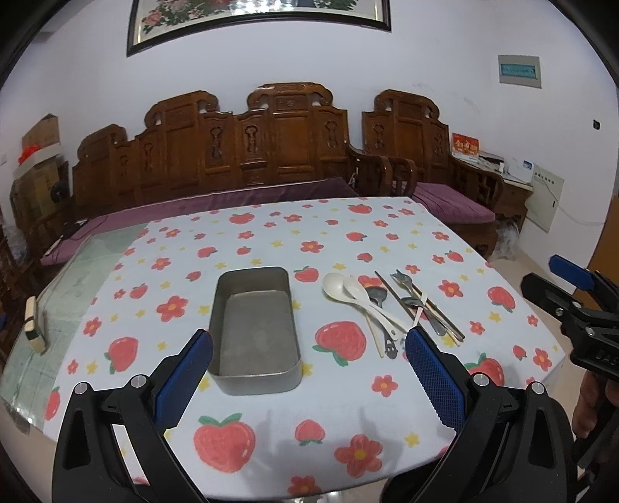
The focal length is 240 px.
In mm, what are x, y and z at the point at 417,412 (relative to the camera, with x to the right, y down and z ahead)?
(142, 194, 242)

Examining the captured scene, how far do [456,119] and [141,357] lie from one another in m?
2.14

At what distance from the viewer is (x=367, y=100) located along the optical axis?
1.26 meters

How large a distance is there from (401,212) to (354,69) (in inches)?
44.76

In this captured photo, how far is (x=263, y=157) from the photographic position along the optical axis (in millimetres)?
1311

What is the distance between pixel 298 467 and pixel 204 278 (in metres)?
0.40

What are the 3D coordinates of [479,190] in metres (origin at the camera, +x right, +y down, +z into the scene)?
(1.085, -0.460, 1.179)

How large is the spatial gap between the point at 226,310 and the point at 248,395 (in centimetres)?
17.0

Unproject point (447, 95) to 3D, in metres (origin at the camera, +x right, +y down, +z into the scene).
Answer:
(1.037, -1.257, 1.222)

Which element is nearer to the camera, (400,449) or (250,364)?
(400,449)

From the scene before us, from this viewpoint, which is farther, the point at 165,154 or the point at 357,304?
the point at 165,154

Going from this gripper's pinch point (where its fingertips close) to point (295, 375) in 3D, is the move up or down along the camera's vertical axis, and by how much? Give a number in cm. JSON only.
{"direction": "down", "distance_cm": 10.4}

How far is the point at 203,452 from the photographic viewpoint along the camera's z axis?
19.8 centimetres

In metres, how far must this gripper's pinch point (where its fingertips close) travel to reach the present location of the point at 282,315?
0.27

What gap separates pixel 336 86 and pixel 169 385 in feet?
5.35

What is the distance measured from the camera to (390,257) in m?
0.53

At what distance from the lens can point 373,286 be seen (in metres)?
0.45

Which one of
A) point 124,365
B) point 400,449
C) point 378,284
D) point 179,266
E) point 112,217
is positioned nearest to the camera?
point 400,449

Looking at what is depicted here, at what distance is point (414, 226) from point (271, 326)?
0.53 meters

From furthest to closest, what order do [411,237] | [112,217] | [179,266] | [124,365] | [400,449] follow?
[112,217]
[411,237]
[179,266]
[124,365]
[400,449]

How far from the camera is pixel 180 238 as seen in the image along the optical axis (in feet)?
2.06

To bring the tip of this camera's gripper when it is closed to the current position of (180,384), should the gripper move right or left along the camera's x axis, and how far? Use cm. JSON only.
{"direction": "left", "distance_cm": 4.9}

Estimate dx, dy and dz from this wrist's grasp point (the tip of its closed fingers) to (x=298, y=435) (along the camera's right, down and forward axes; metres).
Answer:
(-0.012, 0.171, 0.099)

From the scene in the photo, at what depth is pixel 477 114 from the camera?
127.8 cm

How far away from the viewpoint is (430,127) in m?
1.33

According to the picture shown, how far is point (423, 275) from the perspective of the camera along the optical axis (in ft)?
1.55

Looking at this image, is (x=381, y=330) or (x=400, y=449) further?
(x=381, y=330)
